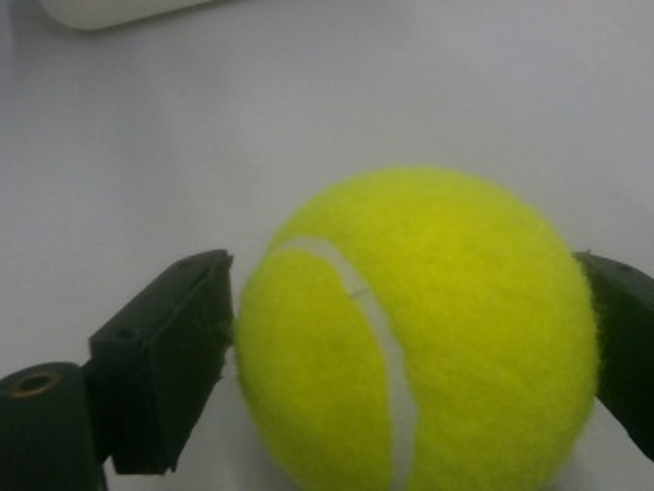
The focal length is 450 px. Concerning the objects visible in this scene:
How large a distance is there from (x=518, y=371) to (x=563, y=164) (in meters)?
0.12

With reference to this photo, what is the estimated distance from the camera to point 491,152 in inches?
6.25

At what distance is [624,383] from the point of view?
0.238 ft

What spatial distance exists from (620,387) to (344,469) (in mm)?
50

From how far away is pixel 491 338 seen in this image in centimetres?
5.9

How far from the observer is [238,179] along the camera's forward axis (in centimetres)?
15.8

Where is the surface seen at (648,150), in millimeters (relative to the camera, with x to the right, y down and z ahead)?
(118, -35, 155)

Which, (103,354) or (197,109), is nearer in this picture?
(103,354)

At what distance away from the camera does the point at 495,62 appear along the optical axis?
18.6 centimetres

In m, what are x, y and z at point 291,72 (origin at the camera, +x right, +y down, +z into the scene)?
(-0.015, -0.073, 0.188)

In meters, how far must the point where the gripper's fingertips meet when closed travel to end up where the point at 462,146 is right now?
0.07

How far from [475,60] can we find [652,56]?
0.08 meters

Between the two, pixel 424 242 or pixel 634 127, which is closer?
pixel 424 242

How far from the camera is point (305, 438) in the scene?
64 mm

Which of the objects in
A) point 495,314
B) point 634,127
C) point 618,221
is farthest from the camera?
point 634,127

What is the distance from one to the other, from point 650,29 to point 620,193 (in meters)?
0.11

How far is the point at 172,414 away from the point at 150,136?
0.434 feet

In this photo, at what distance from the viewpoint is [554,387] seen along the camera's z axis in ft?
0.20

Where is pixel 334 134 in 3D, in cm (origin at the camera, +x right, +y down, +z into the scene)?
(0.3, -4.2, 16.8)

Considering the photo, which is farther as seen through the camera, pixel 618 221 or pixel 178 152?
pixel 178 152

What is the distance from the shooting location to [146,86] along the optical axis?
188mm

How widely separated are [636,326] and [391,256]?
0.04 meters

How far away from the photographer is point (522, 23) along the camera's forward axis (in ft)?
0.66

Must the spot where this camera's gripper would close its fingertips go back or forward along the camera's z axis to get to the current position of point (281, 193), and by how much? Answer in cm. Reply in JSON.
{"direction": "forward", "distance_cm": 4.2}

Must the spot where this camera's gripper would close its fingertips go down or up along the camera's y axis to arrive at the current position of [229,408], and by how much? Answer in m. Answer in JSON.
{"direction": "down", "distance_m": 0.036}

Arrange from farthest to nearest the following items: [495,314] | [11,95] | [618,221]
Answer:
[11,95] > [618,221] > [495,314]

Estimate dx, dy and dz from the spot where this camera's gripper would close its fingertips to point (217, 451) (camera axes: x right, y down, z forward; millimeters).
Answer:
(-43, 45, 0)
